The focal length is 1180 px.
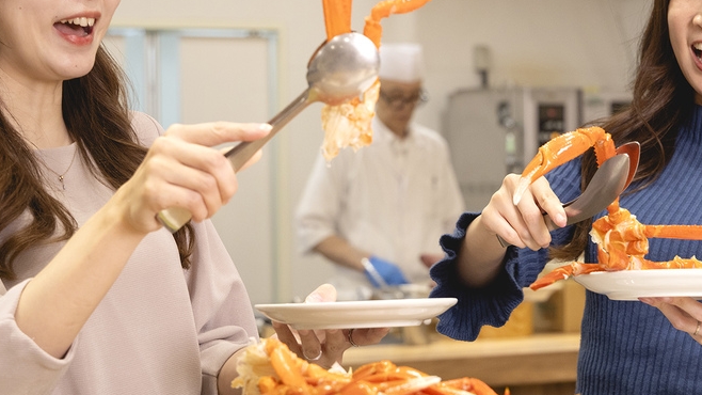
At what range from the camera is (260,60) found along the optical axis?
5.91 meters

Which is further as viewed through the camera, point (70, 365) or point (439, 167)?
point (439, 167)

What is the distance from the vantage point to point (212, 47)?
19.0ft

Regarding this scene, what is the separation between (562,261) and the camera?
1.98 meters

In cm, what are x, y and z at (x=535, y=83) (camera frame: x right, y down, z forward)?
(103, -64, 652)

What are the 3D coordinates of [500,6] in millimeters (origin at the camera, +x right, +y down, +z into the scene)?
(828, -1052, 6442)

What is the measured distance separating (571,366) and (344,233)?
217 centimetres

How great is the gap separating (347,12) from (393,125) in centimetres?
438

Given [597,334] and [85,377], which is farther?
[597,334]

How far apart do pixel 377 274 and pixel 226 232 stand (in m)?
1.88

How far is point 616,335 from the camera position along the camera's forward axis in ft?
5.55

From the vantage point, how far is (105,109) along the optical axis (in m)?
1.63

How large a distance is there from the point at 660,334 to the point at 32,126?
91 centimetres

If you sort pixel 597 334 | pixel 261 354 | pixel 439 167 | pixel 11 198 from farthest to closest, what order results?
pixel 439 167, pixel 597 334, pixel 11 198, pixel 261 354

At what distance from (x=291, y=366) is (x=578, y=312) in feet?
9.84

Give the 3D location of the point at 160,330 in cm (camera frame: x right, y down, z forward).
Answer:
(-24, 17, 150)

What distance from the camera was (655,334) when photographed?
5.44 ft

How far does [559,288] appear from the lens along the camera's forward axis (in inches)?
152

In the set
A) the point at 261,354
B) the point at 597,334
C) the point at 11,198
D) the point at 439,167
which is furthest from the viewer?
the point at 439,167

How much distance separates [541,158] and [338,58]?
412 mm

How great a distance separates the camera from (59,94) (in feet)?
5.20

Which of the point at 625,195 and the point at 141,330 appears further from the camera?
the point at 625,195

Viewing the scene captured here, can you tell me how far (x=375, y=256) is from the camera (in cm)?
538
